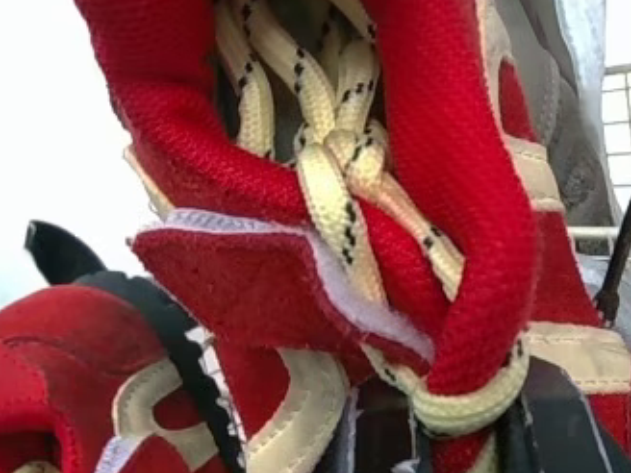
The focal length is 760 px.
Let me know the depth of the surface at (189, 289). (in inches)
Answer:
The camera is 3.7 inches from the surface at (189, 289).
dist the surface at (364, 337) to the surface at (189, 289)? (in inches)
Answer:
They're about 1.1 inches apart.
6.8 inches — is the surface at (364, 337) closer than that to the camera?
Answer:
Yes
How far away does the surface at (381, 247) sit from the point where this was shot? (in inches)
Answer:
Roughly 3.0 inches.
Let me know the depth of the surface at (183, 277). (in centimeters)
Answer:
9.3 centimeters.
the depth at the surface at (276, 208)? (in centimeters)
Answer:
Its depth is about 8.2 centimeters.
